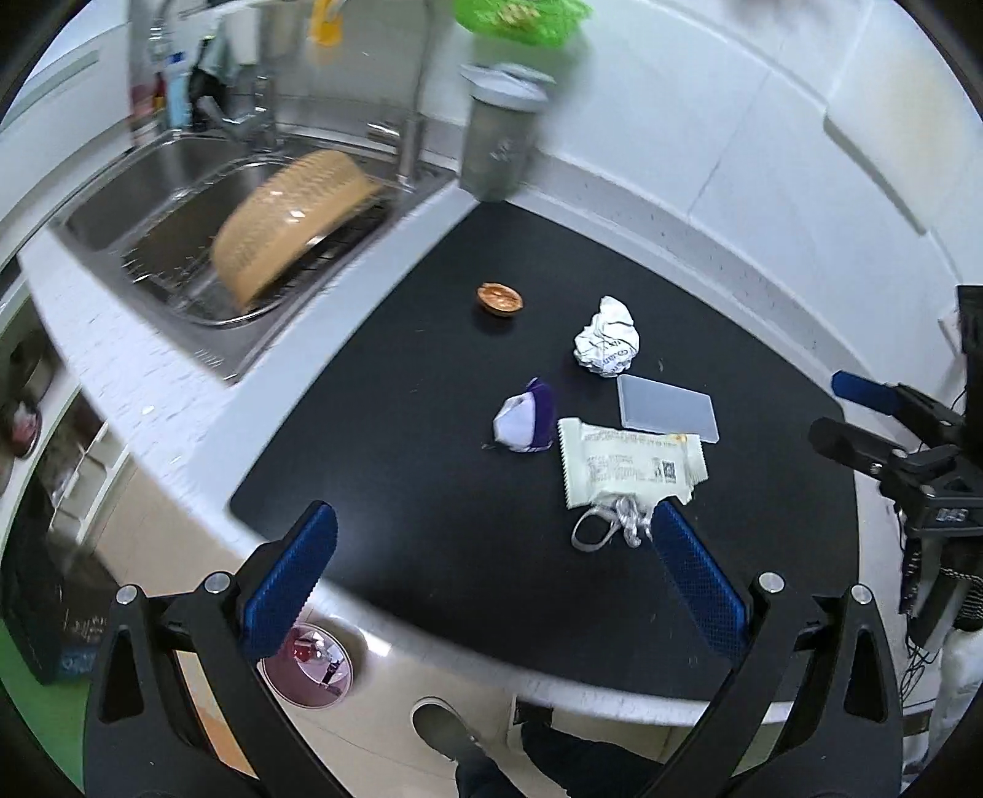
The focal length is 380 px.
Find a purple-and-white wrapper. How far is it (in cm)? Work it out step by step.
Pixel: (522, 417)
Opposite edges: (495, 416), (555, 416)
Apparent span = 555 − 495 = 60 px
Actual span ≈ 4.0 cm
Distance = focal length × actual span ÷ apparent span = 380 × 4.0 ÷ 60 = 25.3 cm
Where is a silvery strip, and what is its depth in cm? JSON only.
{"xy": [605, 528], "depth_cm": 24.5}
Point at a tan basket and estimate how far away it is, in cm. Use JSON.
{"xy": [289, 215], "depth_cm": 26.2}
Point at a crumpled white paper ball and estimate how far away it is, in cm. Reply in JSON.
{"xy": [605, 344], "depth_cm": 28.5}
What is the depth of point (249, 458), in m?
0.213
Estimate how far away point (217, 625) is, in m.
0.049
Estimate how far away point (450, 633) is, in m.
0.190
